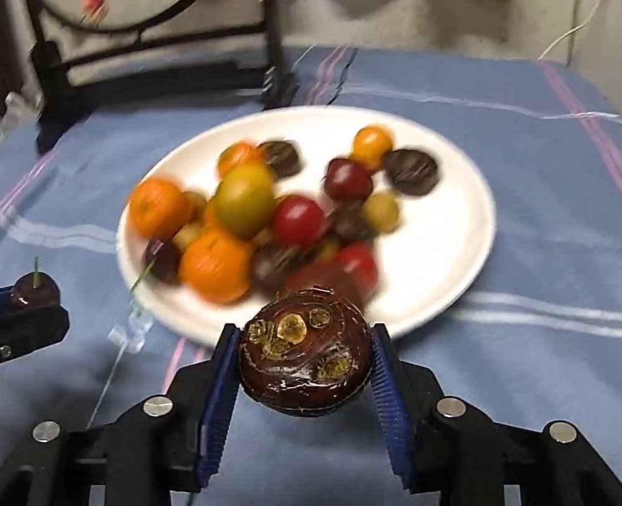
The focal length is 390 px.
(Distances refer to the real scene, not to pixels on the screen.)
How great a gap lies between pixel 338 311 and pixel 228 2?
1050mm

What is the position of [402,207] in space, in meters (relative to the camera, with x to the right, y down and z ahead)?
(0.068, -0.034, 0.282)

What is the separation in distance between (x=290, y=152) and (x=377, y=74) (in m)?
0.267

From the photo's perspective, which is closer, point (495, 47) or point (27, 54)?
point (495, 47)

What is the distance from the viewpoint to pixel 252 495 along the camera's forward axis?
15.2 centimetres

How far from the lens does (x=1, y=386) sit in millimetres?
188

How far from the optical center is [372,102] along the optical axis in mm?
431

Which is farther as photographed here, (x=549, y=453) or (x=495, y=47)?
(x=495, y=47)

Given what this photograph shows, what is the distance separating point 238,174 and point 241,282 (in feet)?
0.199

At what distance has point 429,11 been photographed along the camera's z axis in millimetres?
868

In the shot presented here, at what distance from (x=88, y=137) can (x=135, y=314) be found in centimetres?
32.7

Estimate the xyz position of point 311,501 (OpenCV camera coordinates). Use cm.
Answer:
(0.0, 11.2, 14.8)

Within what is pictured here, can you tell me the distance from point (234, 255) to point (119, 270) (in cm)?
10.9

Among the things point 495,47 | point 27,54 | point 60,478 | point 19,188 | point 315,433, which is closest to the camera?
point 60,478

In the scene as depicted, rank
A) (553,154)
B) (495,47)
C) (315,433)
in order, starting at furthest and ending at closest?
(495,47)
(553,154)
(315,433)

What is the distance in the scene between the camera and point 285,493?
151 millimetres

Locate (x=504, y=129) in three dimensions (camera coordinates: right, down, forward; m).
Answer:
(0.213, -0.133, 0.368)

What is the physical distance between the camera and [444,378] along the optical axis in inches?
7.37

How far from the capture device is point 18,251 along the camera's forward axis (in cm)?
28.4

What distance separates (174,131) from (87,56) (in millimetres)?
185

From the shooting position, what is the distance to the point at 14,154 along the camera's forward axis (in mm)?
429

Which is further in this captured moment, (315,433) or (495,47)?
(495,47)

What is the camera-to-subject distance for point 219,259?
210mm
